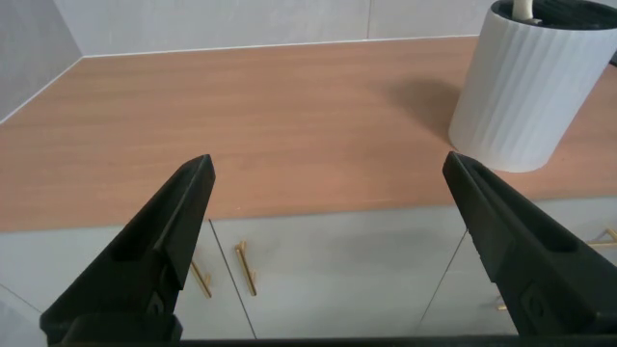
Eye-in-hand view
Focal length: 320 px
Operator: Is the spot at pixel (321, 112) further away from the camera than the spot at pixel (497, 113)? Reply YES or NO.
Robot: YES
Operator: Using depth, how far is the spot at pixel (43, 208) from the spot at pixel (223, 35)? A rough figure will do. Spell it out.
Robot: Six hundred nineteen millimetres
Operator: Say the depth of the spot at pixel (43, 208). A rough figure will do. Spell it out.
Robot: Four hundred thirty-seven millimetres
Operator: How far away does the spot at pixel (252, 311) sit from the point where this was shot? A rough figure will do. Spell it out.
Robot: Six hundred ninety-nine millimetres
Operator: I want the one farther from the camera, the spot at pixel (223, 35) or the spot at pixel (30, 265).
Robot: The spot at pixel (223, 35)
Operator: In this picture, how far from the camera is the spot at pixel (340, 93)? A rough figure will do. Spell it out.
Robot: Six hundred sixty-seven millimetres
